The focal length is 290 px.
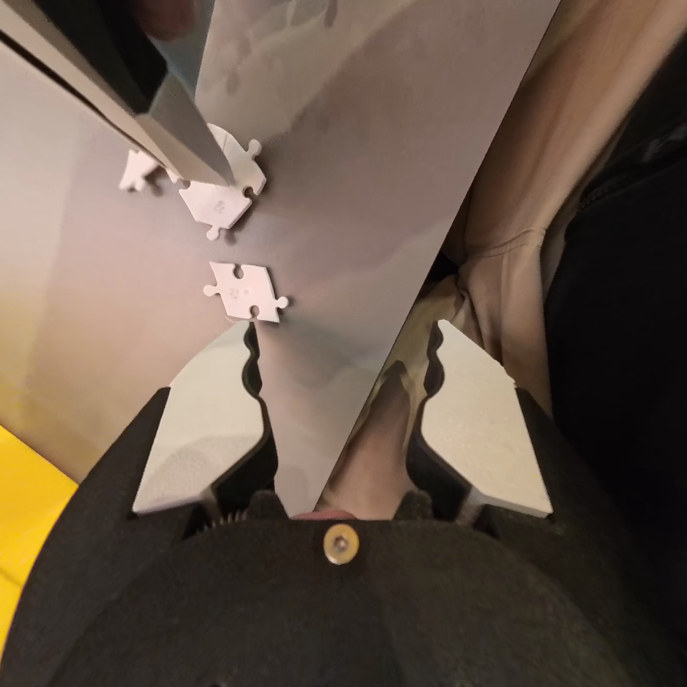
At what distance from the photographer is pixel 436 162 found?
0.125 meters

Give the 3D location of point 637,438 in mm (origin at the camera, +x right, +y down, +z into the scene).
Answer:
(103, 33, 101)

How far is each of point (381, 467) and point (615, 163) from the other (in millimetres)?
176

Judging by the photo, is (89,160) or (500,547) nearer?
(500,547)

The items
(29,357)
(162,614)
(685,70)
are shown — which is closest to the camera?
(162,614)

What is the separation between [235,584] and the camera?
1.74 inches

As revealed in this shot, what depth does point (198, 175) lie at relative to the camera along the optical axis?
0.365ft

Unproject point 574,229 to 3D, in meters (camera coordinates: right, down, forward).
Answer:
(0.103, -0.051, 0.129)

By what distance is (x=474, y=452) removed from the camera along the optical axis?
6.8cm

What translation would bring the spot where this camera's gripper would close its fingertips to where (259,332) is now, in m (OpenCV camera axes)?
(-0.043, 0.005, 0.006)

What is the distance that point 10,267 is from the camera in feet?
0.505

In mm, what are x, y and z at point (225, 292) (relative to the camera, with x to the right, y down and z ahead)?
(-59, -25, 144)

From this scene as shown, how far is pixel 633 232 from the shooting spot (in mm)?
102

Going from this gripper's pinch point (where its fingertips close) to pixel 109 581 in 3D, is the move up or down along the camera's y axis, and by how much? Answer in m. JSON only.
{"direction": "down", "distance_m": 0.050}

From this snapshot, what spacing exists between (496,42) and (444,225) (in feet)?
0.228

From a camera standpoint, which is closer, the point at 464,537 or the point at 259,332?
the point at 464,537

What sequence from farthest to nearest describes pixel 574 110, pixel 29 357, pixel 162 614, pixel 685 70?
pixel 29 357 > pixel 574 110 > pixel 685 70 > pixel 162 614

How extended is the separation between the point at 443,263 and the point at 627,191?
110mm

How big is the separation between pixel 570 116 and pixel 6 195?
270 millimetres

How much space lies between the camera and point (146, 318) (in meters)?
0.153

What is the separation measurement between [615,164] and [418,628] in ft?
0.545

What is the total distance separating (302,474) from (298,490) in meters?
0.011

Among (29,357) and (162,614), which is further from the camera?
(29,357)

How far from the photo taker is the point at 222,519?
0.065 m

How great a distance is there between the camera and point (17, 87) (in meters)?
0.135

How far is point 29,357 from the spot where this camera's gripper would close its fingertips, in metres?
0.181

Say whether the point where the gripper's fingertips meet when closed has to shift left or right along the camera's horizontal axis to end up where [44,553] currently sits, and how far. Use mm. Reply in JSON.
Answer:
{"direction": "left", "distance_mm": 53}
